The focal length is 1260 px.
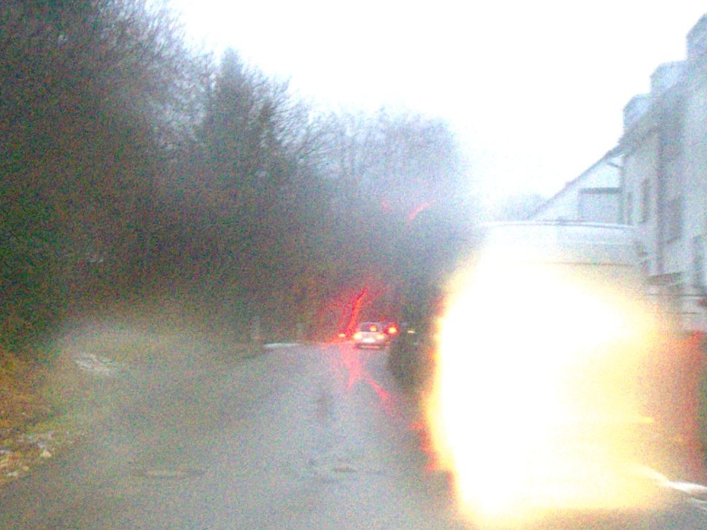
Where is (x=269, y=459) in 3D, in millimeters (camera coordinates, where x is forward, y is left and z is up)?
(13575, 911, -2010)

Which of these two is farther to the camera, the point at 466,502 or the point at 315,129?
the point at 315,129

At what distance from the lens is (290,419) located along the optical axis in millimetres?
19146

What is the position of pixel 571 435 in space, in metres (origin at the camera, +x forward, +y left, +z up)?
(12.86, -2.20, -1.65)

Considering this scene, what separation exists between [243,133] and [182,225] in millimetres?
7293

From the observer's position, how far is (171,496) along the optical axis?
35.6 ft

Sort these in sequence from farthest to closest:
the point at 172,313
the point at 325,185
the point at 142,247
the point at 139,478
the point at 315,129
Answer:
the point at 315,129 > the point at 325,185 > the point at 172,313 > the point at 142,247 > the point at 139,478

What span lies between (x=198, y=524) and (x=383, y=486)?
2.69 meters

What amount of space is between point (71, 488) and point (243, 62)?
4536cm

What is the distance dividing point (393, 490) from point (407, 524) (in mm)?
1689

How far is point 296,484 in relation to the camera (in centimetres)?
1168

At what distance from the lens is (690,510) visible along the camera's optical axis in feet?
34.3

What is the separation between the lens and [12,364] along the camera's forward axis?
22065 mm

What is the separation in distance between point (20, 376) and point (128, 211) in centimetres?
906

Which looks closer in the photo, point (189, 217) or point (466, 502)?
point (466, 502)

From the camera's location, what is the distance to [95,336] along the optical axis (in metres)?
29.4

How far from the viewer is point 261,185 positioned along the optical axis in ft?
148

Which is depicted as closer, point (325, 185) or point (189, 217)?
point (189, 217)

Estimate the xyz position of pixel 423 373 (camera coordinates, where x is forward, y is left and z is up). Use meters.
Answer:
(13.08, -0.71, -1.08)

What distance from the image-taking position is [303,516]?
9.75m

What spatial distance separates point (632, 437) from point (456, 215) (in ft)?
9.23

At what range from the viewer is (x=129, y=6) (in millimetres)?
14398

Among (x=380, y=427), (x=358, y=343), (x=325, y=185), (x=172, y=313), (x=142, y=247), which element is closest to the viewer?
(x=380, y=427)
